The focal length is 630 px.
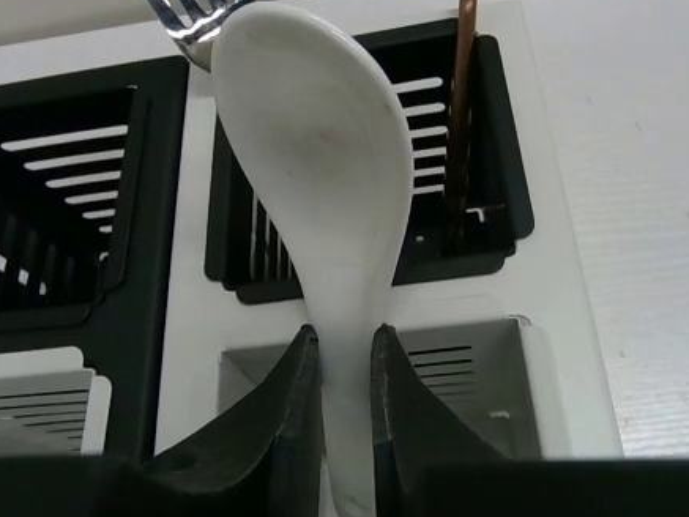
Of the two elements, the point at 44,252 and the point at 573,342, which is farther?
the point at 44,252

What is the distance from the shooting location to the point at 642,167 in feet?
0.974

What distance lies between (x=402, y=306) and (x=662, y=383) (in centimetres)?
16.3

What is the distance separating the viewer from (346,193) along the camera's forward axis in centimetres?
15.3

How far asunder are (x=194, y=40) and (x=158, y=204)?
4.9 centimetres

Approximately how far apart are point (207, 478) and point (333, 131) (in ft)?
0.317

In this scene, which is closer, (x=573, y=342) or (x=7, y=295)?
(x=573, y=342)

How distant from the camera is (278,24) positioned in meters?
0.132

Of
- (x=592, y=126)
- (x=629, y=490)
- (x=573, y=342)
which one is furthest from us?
(x=592, y=126)

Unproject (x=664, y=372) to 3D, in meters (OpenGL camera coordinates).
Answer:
(0.134, -0.048, -0.254)

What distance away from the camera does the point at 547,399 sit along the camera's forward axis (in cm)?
13.4

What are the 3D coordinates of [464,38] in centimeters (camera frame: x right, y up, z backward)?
(3.5, 6.5, -18.2)

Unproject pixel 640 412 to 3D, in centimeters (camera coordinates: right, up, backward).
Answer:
(12.2, -6.3, -25.0)

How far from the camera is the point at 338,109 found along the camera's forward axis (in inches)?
5.65

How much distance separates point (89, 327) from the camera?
0.543 ft

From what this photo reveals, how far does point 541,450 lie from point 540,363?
0.019m

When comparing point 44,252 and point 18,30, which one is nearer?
point 44,252

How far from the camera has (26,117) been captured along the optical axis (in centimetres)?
21.3

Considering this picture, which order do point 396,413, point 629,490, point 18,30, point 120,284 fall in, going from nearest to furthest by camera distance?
point 629,490
point 396,413
point 120,284
point 18,30

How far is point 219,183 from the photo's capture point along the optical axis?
0.587ft

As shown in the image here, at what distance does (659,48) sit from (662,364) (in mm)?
176

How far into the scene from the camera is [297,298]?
0.518 feet

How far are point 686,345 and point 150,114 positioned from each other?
230 mm
